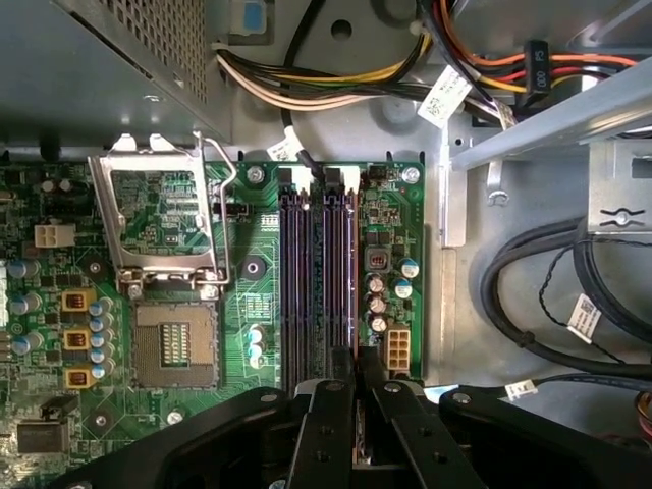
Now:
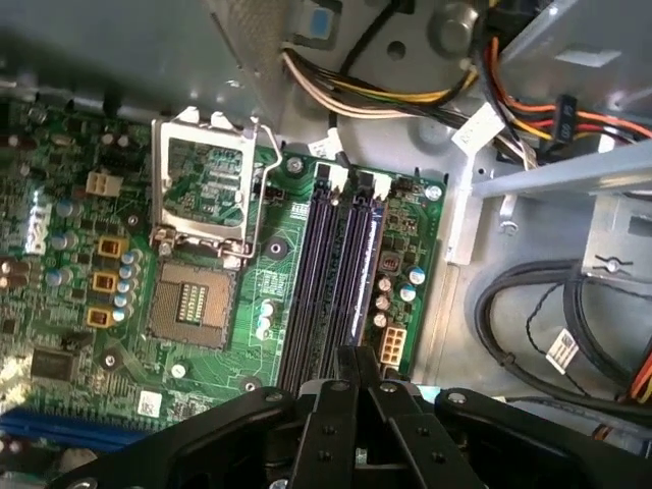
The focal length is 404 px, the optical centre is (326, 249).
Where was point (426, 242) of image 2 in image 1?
[413, 230]
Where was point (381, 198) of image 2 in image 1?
[354, 192]
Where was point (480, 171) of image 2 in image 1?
[457, 142]
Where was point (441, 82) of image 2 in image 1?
[397, 53]
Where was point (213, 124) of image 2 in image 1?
[153, 148]
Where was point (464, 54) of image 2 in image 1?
[412, 18]
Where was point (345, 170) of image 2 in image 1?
[309, 170]
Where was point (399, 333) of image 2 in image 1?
[403, 334]
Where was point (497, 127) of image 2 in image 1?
[464, 90]
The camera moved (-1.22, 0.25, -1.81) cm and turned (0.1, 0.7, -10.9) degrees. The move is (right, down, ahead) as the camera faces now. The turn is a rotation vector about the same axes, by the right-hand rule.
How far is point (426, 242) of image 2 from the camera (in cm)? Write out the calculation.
Match in image 1: (413, 230)
Lens distortion: small
Corrected for the turn = (413, 230) rotated by (-0.1, -0.7, 10.9) degrees = (410, 247)
Shift in x = 410 − 426 = -16 px
Pixels from centre = 410 − 326 = 84 px
Depth = (focal length × move right − pixels from centre × move ahead) / shift = (404 × (-1.22) − 84 × (-1.81)) / (-16) = (-492.88 − (-152.04)) / (-16) = -340.84 / (-16) = 21.3 cm
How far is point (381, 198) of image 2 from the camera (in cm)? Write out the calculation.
Match in image 1: (354, 192)
Lens distortion: small
Corrected for the turn = (354, 192) rotated by (-0.1, -0.7, 10.9) degrees = (359, 199)
Shift in x = 359 − 381 = -22 px
Pixels from centre = 359 − 326 = 33 px
Depth = (focal length × move right − pixels from centre × move ahead) / shift = (404 × (-1.22) − 33 × (-1.81)) / (-22) = (-492.88 − (-59.73)) / (-22) = -433.15 / (-22) = 19.7 cm
